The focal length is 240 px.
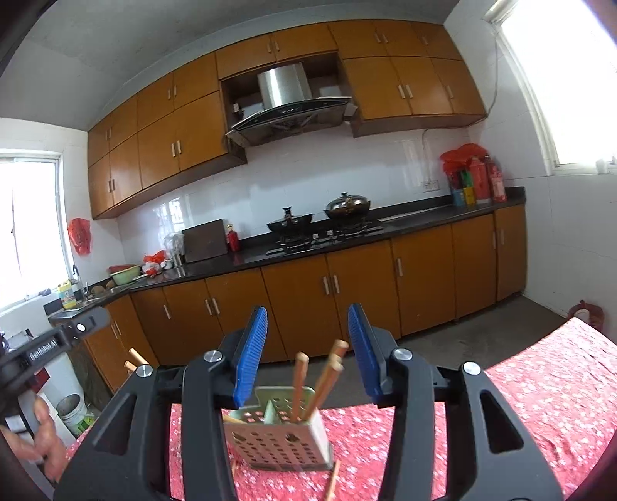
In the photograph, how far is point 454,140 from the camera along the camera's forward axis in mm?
1689

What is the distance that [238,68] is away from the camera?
1.340 meters

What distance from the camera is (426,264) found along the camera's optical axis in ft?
4.326

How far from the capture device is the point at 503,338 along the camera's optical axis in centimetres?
105.3

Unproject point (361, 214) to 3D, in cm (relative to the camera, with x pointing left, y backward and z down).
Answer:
(-34.9, -151.2, -23.2)

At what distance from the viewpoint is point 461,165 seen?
1.531 meters

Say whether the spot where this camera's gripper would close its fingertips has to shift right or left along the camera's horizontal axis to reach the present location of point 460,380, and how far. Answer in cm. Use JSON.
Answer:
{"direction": "right", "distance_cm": 5.6}

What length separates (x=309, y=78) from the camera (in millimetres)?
1670

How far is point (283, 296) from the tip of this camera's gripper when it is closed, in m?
1.293

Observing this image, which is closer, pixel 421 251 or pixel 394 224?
pixel 421 251

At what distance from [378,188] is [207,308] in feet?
5.096

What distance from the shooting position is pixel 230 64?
52.45 inches

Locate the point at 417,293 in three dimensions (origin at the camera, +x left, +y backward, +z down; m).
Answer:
(-0.679, -1.356, 0.269)

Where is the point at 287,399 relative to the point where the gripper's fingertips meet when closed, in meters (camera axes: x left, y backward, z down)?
(0.028, -0.135, 0.156)

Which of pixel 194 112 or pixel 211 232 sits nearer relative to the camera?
pixel 194 112

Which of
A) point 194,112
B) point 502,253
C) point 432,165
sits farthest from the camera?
point 432,165

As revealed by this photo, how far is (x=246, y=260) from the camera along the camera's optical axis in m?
1.443

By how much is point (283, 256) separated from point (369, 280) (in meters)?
0.519

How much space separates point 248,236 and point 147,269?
1.017 metres

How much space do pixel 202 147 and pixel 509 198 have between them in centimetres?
230.0

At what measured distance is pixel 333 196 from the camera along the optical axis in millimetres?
1841

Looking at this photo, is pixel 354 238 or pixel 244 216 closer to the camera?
pixel 354 238

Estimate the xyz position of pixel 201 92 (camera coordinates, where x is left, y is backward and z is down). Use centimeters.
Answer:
(81.0, -138.2, -119.8)

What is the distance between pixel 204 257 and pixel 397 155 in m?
1.824

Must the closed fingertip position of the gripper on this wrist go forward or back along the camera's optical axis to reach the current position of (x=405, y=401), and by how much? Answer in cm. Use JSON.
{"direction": "back", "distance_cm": 7.1}

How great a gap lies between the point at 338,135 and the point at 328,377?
1914 millimetres

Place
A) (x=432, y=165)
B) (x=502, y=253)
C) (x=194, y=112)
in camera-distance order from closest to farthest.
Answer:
(x=502, y=253), (x=194, y=112), (x=432, y=165)
